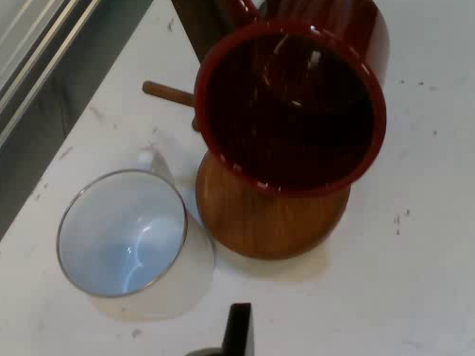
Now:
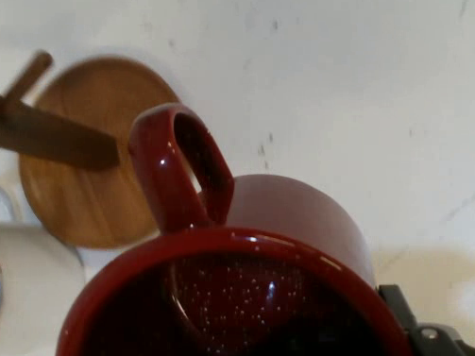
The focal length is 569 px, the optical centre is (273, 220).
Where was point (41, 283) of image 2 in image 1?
[197, 254]
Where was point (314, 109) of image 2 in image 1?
[452, 199]
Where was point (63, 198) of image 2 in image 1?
[224, 202]
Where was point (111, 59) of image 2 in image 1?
hidden
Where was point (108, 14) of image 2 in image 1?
hidden
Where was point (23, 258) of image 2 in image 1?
[195, 228]
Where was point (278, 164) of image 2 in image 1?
[409, 231]
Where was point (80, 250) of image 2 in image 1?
[217, 249]
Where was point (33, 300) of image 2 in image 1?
[190, 264]
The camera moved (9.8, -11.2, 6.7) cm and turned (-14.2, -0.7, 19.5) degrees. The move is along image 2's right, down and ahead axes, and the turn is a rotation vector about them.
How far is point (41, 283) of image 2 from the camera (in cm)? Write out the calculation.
Match in image 1: (197, 254)
Lens distortion: small
With the camera's turn undone = (197, 254) rotated by (14.2, 0.7, -19.5) degrees = (195, 137)
Shift in x = 195 - 41 = 154 px
Pixels from centre = 195 - 273 = -78 px
Depth = (focal length * move right - pixels from centre * move ahead) / shift = (569 * 9.8 - (-78) * 6.7) / 154 = (5576.2 - (-522.6)) / 154 = 6098.8 / 154 = 39.6 cm
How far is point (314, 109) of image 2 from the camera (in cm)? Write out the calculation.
Match in image 1: (452, 199)
Lens distortion: small
With the camera's turn undone = (452, 199) rotated by (14.2, 0.7, -19.5) degrees = (426, -9)
Shift in y = -9 - 109 = -118 px
Pixels from centre = -9 - 220 = -229 px
Depth = (focal length * move down - pixels from centre * move ahead) / shift = (569 * (-11.2) - (-229) * 6.7) / (-118) = (-6372.8 - (-1534.3)) / (-118) = -4838.5 / (-118) = 41.0 cm
